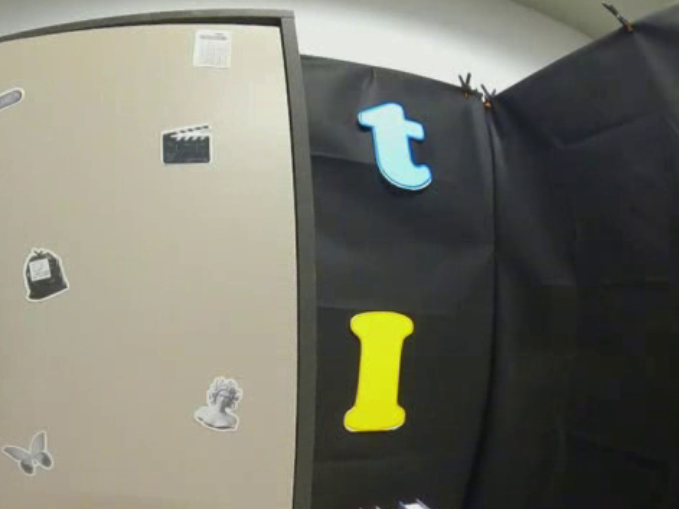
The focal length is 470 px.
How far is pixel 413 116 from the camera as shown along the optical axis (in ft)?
4.18

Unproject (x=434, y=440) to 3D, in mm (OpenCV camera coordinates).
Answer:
(286, 548, 1147)

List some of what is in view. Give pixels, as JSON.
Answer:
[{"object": "door", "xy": [121, 336]}]

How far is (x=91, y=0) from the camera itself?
3.318ft

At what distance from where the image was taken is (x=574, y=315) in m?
0.88

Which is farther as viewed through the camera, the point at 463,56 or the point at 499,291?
the point at 463,56

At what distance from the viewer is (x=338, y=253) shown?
1.14 meters

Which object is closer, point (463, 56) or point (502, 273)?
point (502, 273)

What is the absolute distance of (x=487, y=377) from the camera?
1.16 metres

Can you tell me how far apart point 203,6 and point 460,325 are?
1287 mm

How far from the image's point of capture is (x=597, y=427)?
74.3cm

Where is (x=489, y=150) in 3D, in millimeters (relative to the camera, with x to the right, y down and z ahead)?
(440, -342, 1245)

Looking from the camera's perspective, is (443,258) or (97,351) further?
(443,258)

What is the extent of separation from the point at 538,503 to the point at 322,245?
2.807 ft

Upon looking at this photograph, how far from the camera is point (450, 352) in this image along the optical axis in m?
1.19

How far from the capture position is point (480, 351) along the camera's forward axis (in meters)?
1.18

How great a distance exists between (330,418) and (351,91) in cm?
97.8

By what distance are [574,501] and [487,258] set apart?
0.72 metres
